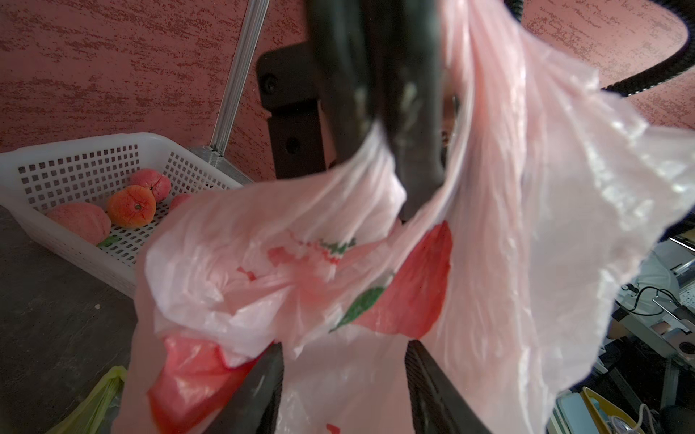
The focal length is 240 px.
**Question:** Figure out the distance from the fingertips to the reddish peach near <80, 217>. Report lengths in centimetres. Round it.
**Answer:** 43

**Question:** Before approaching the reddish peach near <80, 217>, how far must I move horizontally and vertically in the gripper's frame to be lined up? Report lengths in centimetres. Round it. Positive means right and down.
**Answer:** [-36, 6]

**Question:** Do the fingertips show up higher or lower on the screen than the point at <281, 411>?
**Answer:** higher

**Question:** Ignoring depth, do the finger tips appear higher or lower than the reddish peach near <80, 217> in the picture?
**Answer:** lower

